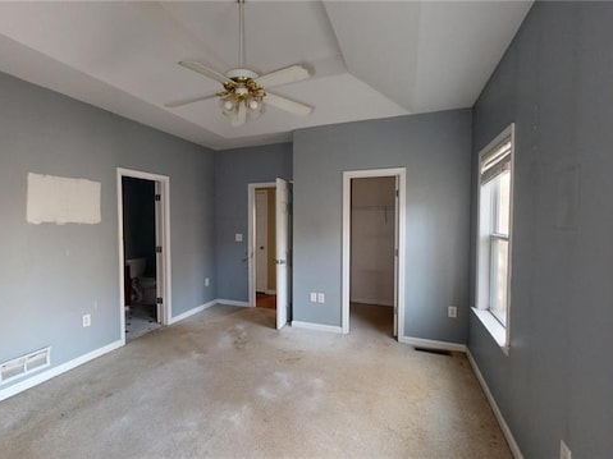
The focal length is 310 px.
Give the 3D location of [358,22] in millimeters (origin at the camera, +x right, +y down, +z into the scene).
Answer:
(309, -1274, 1974)

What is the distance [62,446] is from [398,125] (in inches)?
158

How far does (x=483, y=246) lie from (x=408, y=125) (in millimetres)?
1501

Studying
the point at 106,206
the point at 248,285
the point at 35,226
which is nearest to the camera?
the point at 35,226

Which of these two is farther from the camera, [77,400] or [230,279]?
[230,279]

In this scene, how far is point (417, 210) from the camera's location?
363 cm

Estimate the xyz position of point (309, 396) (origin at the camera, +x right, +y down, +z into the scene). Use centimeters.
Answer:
(0, 133, 249)

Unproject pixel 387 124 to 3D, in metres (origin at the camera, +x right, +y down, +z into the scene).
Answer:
(0.89, -1.19, 3.69)

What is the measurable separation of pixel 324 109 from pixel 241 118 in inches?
57.4

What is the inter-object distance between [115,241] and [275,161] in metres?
2.49

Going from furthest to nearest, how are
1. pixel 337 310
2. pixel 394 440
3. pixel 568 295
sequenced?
pixel 337 310
pixel 394 440
pixel 568 295

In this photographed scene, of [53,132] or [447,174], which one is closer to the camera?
[53,132]

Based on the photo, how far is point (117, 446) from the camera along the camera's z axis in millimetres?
1830

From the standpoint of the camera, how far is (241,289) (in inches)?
197

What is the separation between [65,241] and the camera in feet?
8.95

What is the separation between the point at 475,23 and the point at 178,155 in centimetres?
358

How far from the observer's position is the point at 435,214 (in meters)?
3.58

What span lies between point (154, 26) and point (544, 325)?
118 inches

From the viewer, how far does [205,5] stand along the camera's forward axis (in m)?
2.00

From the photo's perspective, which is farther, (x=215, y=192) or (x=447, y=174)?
(x=215, y=192)

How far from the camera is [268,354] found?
3.21m

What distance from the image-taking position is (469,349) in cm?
339

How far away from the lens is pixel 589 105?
127cm
